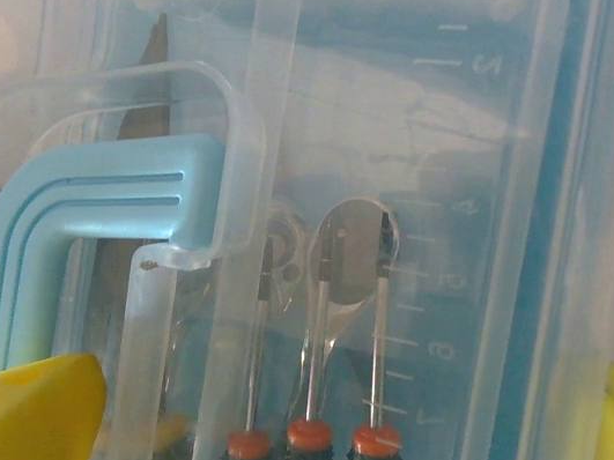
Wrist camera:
Out of the spot at (191,247) and the spot at (611,430), the one further from the camera is the spot at (191,247).
The camera's distance to the spot at (596,387) comes out to 8.0 centimetres.
In this image, the depth of the spot at (81,423) is roughly 8.9 centimetres.
Measured from the camera, the spot at (29,459) is 7.5 centimetres away.
Taking depth into account, the spot at (81,423) and the spot at (596,387) are 9.6 centimetres apart.
